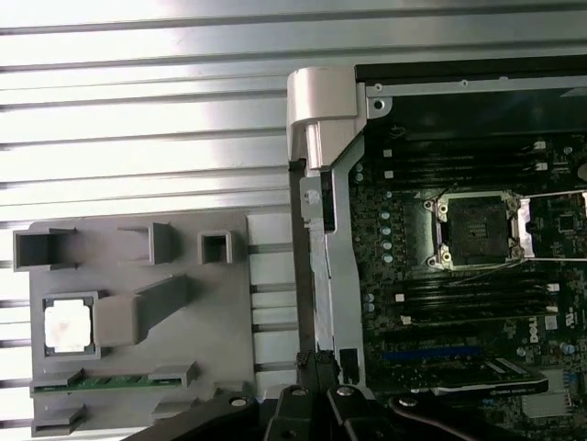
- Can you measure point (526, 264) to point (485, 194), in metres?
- 0.080 meters.
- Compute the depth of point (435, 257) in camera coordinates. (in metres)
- 0.352 meters.
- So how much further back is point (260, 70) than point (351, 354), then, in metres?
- 0.176 meters.
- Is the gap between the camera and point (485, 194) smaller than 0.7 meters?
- Yes.
